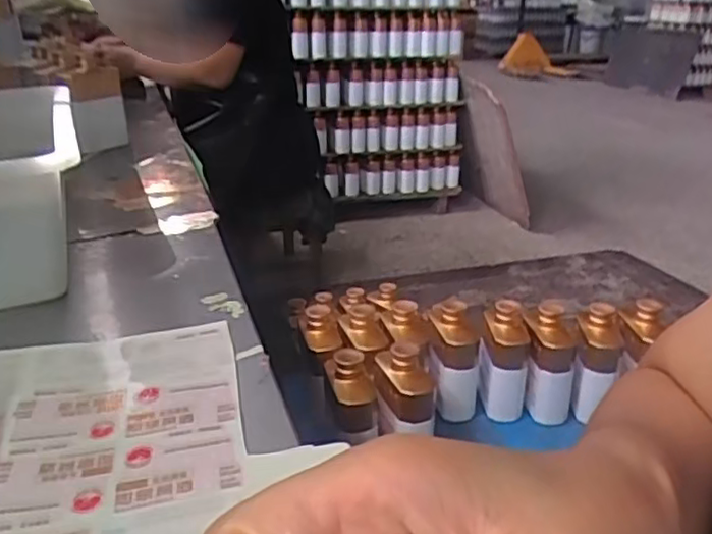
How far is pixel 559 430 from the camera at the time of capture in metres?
1.004

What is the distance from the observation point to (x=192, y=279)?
674 mm

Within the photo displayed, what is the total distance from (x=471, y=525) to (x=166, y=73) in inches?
71.27

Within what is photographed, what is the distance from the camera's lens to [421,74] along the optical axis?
2.843 meters

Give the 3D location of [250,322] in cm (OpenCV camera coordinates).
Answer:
(-9.2, 4.8, 57.8)

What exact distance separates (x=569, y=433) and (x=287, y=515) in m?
0.937

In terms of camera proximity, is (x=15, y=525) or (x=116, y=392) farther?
(x=116, y=392)

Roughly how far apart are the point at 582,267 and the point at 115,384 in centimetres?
175.3

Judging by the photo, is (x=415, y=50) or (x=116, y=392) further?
(x=415, y=50)

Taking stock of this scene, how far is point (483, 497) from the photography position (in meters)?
0.150

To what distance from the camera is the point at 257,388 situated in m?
0.490

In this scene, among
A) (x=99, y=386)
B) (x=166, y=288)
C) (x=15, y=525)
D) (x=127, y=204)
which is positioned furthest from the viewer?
(x=127, y=204)

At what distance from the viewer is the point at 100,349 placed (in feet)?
1.836

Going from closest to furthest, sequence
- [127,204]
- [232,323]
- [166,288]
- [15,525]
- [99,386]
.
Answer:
[15,525], [99,386], [232,323], [166,288], [127,204]

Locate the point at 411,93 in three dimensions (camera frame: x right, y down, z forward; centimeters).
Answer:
(23.6, -74.4, 285.4)

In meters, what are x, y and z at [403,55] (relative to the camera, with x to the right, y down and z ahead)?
(0.199, -0.878, 2.765)

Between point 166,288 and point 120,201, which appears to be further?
point 120,201

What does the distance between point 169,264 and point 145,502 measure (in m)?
0.379

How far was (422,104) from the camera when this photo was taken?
288.2 cm

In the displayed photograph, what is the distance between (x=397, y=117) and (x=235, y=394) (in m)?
2.565

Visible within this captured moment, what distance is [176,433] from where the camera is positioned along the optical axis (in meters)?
0.442

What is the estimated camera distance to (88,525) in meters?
0.374

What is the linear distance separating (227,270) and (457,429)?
0.522 m
